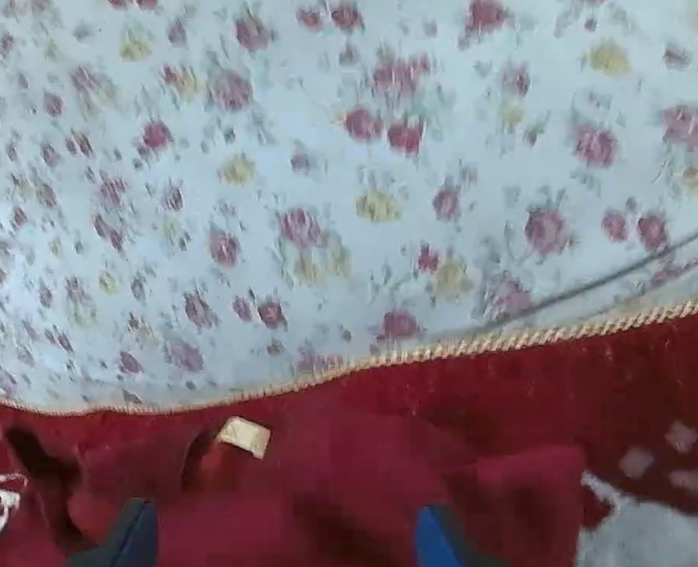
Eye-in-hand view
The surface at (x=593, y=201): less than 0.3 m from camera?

Yep

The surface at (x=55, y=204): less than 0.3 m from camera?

Nope

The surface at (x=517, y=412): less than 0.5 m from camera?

Yep

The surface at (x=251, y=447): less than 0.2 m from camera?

Nope

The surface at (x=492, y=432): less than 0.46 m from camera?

Yep

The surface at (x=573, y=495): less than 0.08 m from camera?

Nope

